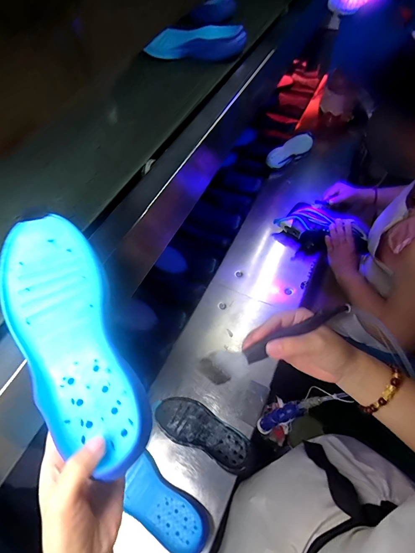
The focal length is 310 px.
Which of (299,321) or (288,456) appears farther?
(288,456)

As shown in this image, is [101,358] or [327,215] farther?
[327,215]

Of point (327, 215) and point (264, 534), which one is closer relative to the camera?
point (264, 534)

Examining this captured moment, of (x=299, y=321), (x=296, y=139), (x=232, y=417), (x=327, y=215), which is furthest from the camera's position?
(x=296, y=139)

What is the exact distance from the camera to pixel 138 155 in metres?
0.48

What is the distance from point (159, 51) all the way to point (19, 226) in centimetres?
54.1

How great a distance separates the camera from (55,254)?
316 mm

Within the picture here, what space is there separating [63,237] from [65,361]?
126mm

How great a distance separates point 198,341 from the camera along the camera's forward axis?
0.73 meters

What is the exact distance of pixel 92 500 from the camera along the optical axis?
258 millimetres

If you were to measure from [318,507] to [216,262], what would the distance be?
0.64 m

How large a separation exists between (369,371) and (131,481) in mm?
474

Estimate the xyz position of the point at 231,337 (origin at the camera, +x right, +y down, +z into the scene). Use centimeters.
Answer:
(5.7, 14.4, 72.3)

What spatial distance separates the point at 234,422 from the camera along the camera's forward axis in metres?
0.63

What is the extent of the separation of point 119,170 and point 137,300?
1.283ft

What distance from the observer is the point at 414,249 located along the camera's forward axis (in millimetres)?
561

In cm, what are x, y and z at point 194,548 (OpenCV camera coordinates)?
(-2.1, 44.2, 49.7)

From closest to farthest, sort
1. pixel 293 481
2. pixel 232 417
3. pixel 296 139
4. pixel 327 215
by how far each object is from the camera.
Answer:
pixel 293 481 → pixel 232 417 → pixel 327 215 → pixel 296 139

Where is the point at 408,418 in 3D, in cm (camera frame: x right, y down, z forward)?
(21.3, 15.0, 32.4)

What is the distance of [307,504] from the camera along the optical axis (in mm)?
391

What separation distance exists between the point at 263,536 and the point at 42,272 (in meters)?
0.42

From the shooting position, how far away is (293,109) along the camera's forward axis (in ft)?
4.85

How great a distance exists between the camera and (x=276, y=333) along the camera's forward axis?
1.033ft
